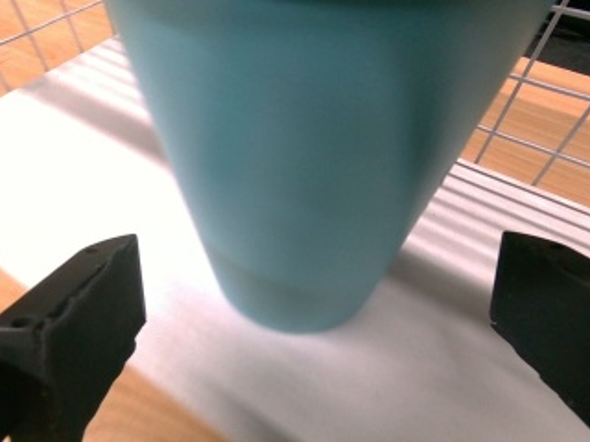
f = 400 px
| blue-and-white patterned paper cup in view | no |
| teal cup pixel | (x=308, y=157) |
